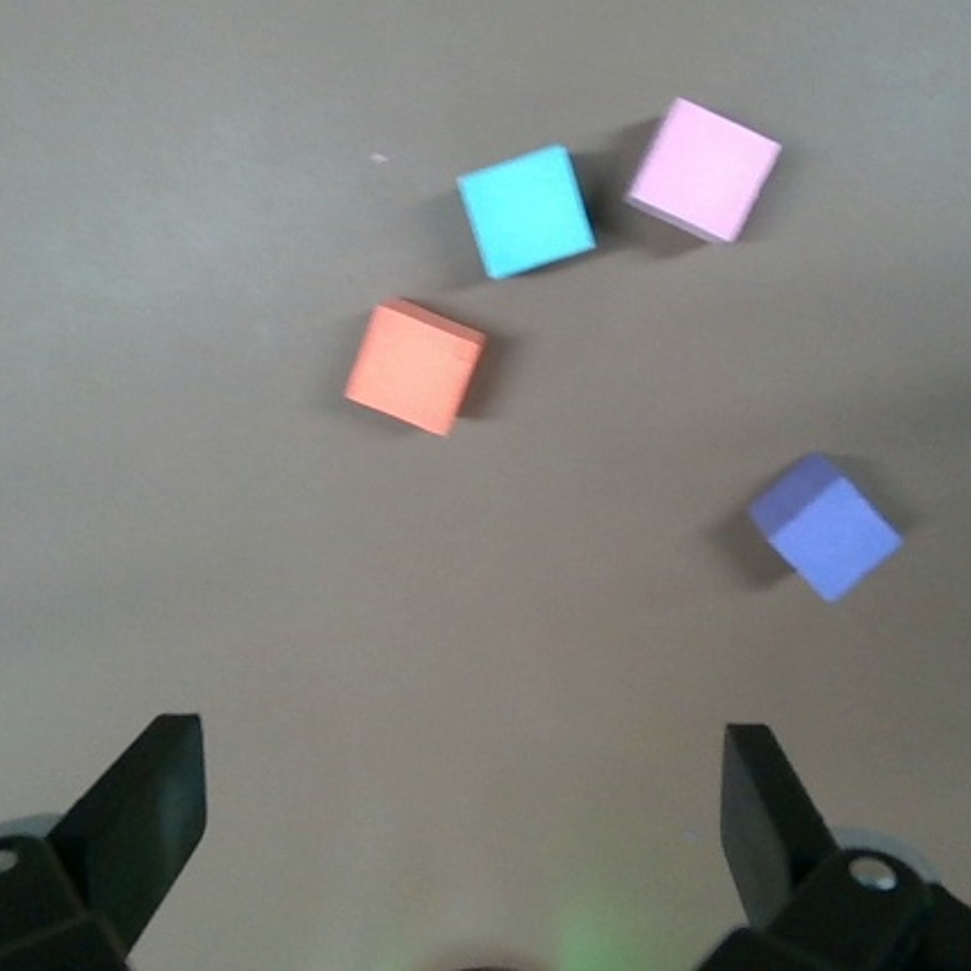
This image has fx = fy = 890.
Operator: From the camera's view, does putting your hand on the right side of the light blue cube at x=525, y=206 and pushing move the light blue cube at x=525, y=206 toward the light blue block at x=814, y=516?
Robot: no
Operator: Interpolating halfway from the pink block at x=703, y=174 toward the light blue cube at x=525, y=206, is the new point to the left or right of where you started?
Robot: left
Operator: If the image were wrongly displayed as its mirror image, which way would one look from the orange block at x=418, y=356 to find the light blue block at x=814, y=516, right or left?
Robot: left
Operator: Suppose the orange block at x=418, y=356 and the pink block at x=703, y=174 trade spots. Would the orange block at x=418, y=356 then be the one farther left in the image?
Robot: no
